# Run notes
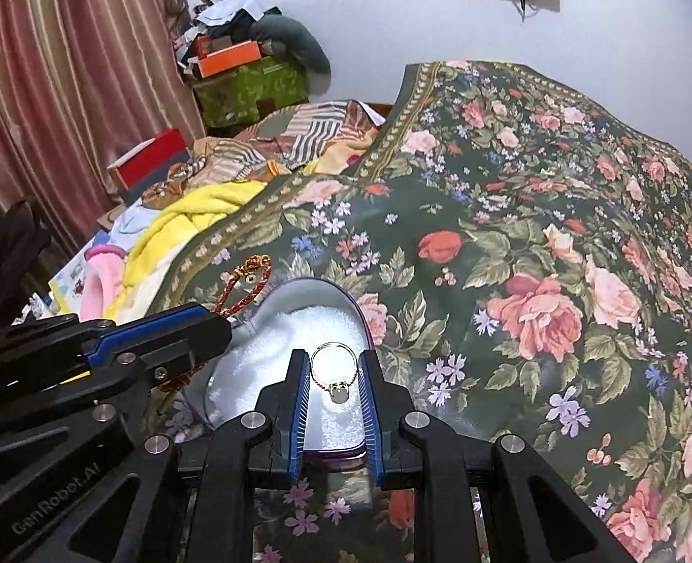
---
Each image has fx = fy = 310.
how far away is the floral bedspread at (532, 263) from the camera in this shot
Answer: 17.5 centimeters.
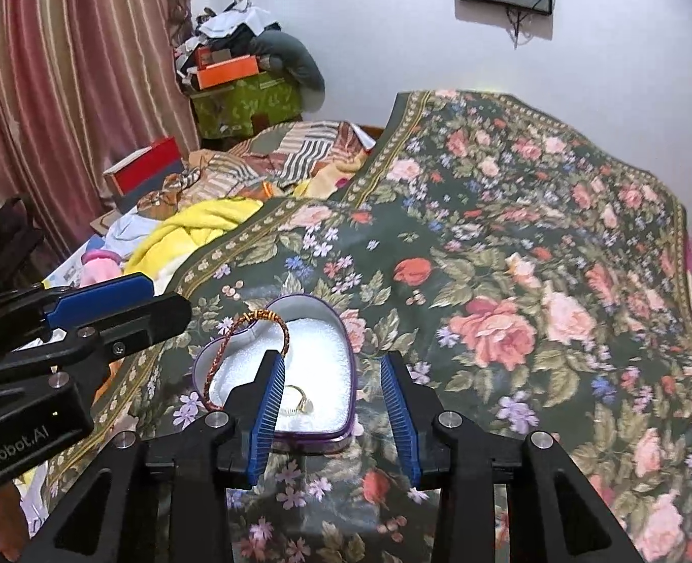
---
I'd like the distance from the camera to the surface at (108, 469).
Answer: 4.8 centimeters.
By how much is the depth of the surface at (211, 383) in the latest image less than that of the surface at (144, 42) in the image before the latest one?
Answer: 82.7 centimeters.
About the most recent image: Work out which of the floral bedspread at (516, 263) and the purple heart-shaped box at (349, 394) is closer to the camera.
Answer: The purple heart-shaped box.
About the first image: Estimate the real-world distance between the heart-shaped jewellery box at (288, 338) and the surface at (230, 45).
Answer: 147.6 centimeters.
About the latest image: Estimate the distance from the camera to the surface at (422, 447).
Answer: 7.1 centimeters.
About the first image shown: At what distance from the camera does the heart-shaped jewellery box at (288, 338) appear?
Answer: 15.9 centimeters.
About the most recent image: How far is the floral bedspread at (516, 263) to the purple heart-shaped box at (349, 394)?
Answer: 17.5 centimeters.
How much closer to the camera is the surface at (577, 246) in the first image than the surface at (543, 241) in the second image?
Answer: 11.9 centimeters.
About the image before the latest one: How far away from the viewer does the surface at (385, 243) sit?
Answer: 22.1 centimeters.
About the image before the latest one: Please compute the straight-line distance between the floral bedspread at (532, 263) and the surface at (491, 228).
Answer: 3.8 centimeters.
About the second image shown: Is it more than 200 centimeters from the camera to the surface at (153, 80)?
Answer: No.
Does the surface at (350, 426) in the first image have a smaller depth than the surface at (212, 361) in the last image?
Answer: Yes.
